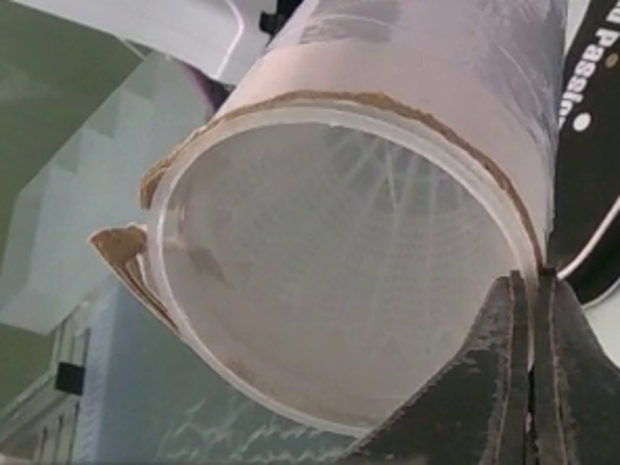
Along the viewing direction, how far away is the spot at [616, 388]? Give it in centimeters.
9.3cm
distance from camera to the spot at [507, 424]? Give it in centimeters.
8.7cm
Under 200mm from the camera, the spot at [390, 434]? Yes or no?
yes
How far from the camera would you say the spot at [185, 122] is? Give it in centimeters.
90.7cm
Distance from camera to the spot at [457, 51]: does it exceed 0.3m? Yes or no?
no
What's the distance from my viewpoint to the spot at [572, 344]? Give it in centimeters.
10.7cm
